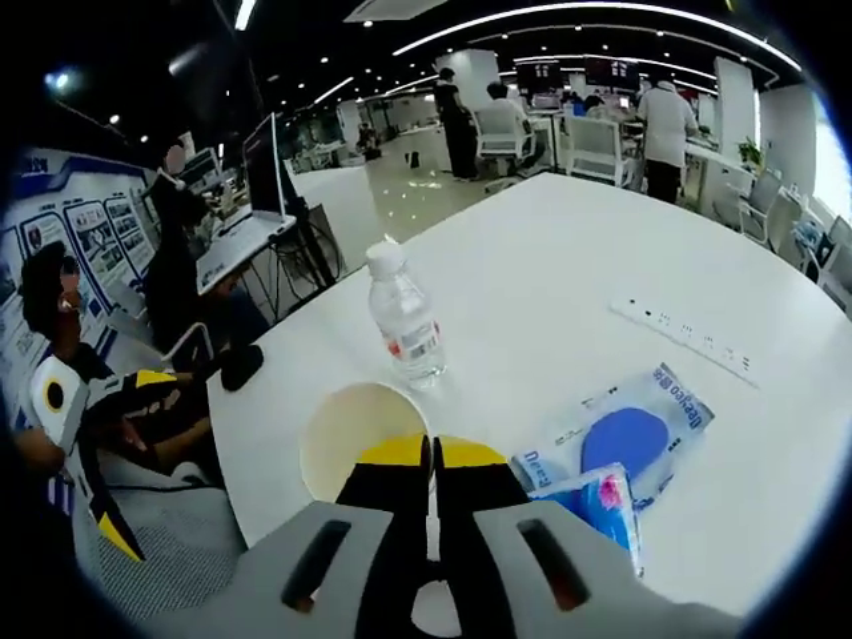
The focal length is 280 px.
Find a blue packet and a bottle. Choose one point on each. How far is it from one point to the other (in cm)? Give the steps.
Blue packet: at (595, 495), depth ≈ 14.2 cm
Bottle: at (401, 306), depth ≈ 25.0 cm
Offset in the image plane ≈ 19.6 cm
Depth offset = 25.0 - 14.2 = 10.8 cm
Distance = √(offset in the image plane² + depth offset²) = √(19.6² + 10.8²) = 22.4 cm
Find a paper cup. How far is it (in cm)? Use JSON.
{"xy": [362, 416], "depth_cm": 13.8}
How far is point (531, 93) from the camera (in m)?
2.479
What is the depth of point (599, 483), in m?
0.146
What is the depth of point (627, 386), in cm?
24.6
